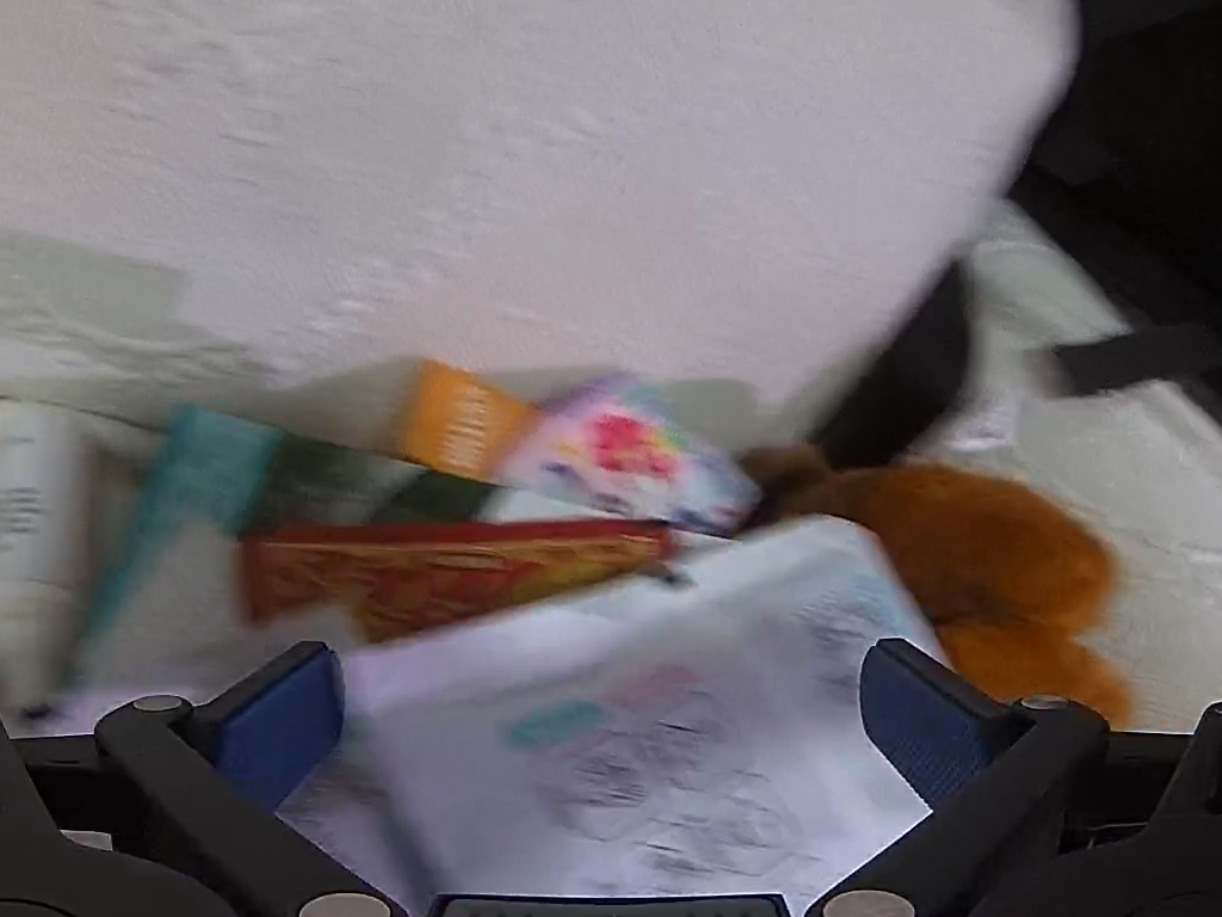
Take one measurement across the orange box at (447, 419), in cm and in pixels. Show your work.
Actual size ~ 3.5 cm
Edges: (404, 404), (516, 444)
Apparent size = sqrt((516 - 404)**2 + (444 - 404)**2) = 119 px
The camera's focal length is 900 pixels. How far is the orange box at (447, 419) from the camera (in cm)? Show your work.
Distance from the camera = focal length * actual size / apparent size = 900 * 3.5 / 119 = 26.5 cm
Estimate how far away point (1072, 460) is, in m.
0.297
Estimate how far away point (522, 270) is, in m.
0.256
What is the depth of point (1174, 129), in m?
0.307
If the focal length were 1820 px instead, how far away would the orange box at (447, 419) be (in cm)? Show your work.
Distance from the camera = focal length * actual size / apparent size = 1820 * 3.5 / 119 = 53.5 cm
